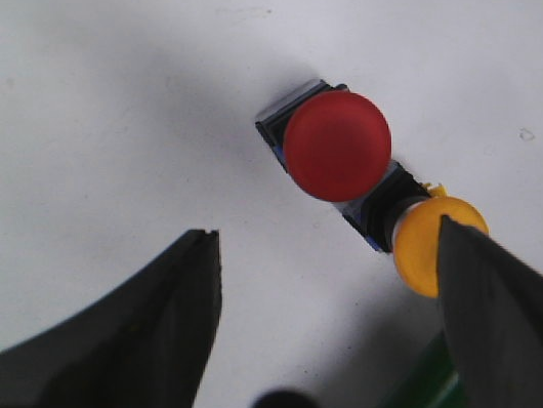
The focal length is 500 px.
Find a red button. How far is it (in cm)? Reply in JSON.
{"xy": [338, 136], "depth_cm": 17.2}
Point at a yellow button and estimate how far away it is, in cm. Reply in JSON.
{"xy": [417, 234], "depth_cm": 18.7}
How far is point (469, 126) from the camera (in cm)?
26.6
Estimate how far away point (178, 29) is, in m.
0.22
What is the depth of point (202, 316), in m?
0.10
